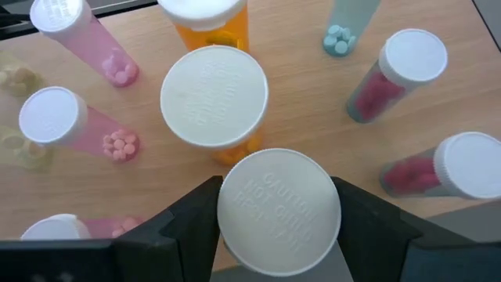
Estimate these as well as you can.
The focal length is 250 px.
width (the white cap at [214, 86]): 4.3 centimetres.
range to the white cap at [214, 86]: 10.3 centimetres.
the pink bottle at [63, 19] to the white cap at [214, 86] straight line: 8.9 centimetres.
